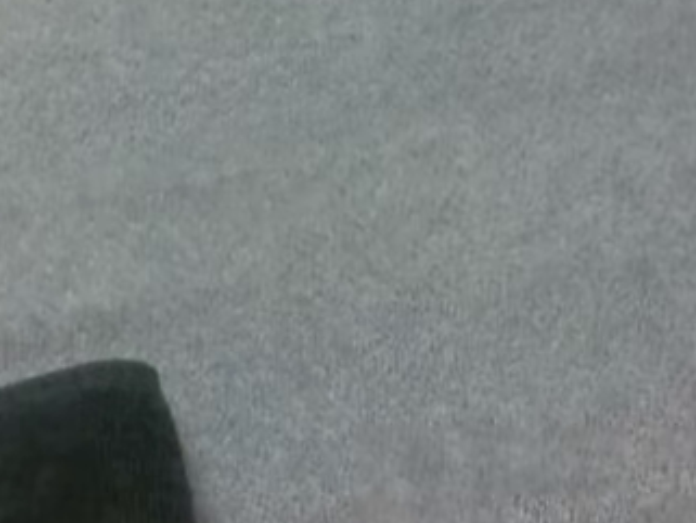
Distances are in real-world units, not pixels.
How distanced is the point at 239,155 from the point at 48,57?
0.192 feet

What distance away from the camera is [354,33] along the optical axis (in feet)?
1.186

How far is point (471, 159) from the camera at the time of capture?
0.346 m

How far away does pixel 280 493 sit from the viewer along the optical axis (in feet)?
0.998

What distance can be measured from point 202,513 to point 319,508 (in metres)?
0.027

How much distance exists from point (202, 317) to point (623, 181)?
4.53 inches

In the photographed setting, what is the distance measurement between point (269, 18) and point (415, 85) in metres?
0.044

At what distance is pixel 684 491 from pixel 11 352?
16.2 centimetres

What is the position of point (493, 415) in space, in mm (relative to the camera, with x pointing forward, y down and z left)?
(314, 37, -35)

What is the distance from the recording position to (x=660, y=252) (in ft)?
1.101

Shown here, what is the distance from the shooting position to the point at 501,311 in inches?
12.85

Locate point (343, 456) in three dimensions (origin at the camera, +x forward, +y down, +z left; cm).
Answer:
(30.9, 4.6, 0.1)

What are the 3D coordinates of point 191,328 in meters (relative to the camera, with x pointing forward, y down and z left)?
(0.322, 0.016, 0.038)

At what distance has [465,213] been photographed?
339mm

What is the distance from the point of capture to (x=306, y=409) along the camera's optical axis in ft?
1.029

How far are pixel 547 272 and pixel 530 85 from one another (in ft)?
0.184

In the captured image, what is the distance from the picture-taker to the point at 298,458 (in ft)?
1.011

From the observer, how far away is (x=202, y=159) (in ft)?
1.124
